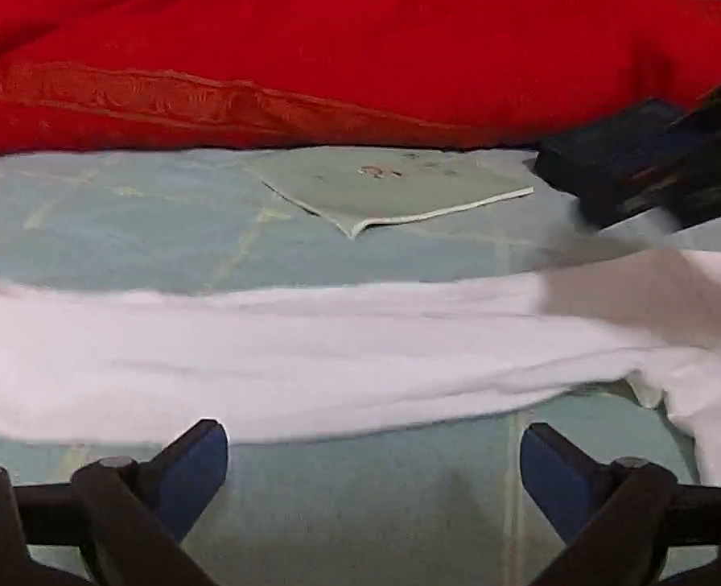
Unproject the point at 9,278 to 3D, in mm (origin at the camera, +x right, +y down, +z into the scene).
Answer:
(-199, -8, 299)

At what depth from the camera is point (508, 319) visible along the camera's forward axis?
0.945 feet

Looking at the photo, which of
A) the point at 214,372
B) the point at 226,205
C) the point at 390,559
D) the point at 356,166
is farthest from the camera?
the point at 356,166

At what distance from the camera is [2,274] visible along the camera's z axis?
0.302m

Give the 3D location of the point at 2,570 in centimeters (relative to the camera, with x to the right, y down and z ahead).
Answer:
(-4.5, 3.5, 5.9)

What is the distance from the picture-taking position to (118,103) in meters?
0.459

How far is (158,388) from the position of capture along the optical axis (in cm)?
23.0

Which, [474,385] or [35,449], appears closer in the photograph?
[35,449]

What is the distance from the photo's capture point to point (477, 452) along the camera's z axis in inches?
8.57

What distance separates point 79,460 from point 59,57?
0.427 metres

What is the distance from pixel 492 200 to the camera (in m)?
0.447

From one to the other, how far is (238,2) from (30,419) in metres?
0.472

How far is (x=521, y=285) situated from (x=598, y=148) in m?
0.236

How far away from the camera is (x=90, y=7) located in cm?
54.6

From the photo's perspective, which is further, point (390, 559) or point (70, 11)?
point (70, 11)

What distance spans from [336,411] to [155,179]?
0.936 feet

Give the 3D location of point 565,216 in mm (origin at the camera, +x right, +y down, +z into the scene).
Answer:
(157, -58, 439)

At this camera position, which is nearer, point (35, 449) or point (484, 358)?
point (35, 449)

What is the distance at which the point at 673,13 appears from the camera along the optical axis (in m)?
0.592

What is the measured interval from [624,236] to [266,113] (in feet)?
0.994

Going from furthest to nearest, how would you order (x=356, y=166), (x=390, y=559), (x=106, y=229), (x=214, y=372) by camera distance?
(x=356, y=166), (x=106, y=229), (x=214, y=372), (x=390, y=559)

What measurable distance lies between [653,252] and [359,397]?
0.243 metres

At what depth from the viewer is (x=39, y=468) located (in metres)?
0.188
